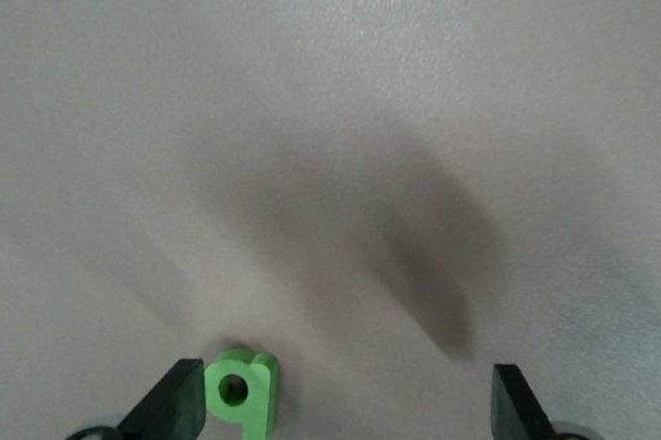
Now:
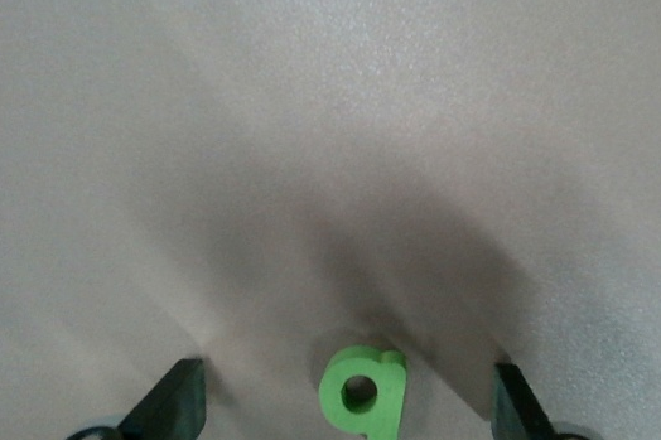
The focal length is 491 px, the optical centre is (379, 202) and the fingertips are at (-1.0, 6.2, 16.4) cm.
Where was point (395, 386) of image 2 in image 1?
[262, 383]
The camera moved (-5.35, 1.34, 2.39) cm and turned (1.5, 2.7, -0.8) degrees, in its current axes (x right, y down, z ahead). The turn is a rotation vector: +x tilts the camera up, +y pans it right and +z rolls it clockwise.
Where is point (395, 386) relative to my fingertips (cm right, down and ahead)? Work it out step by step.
Same point in image 1: (262, 383)
Lens distortion: small
With the camera's turn undone = (262, 383) rotated by (-1.5, -2.7, 0.8) degrees = (233, 398)
Shift in x = 233 − 395 = -162 px
Pixels from centre = 233 − 379 = -146 px
Depth = (focal length × move right − pixels from centre × move ahead) / shift = (491 × (-5.35) − (-146) × 2.39) / (-162) = (-2626.85 − (-348.94)) / (-162) = -2277.91 / (-162) = 14.1 cm
Right of the camera = (x − centre x) × depth / focal length = (395 − 379) × 14.1 / 491 = 0.5 cm
Down from the camera = (y − centre y) × depth / focal length = (386 − 202) × 14.1 / 491 = 5.3 cm
From the fingertips = (right, down, depth) − fingertips = (0.5, 5.3, 14.1) − (-1.0, 6.2, 16.4) = (1.5, -0.9, -2.3) cm
Would the fingertips close on that exact spot? maybe
